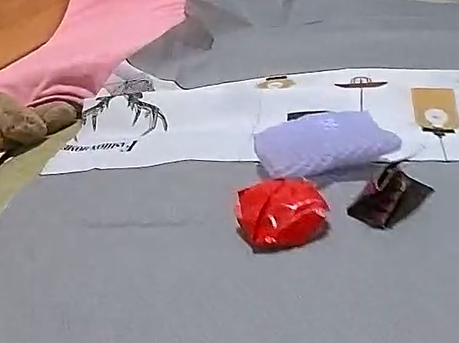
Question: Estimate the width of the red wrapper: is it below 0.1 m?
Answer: yes

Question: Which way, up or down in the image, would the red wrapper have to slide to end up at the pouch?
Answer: up

